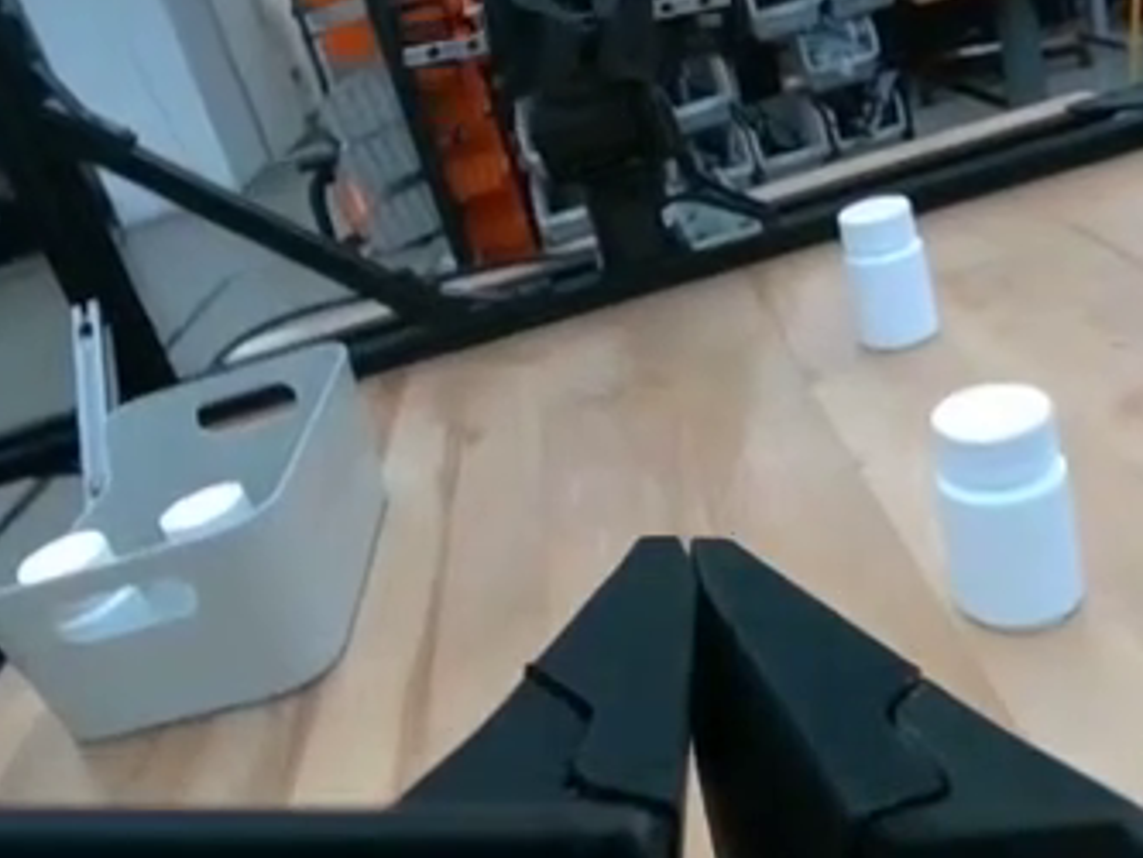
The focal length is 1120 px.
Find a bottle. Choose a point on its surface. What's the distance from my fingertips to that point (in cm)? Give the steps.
Where the fingertips would meet: pixel (677, 579), depth ≈ 10.9 cm
Bottle: pixel (997, 447), depth ≈ 33.6 cm
Forward = object depth − fingertip depth = 33.6 − 10.9 = 22.7 cm
Right of the fingertips ≈ 11.9 cm
Down from the fingertips ≈ -0.1 cm
Distance = √(forward² + right² + down²) = √(22.7² + 11.9² + (-0.1)²) = 25.6 cm
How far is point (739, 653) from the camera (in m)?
0.080
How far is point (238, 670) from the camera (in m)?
0.450
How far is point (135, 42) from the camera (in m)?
5.209
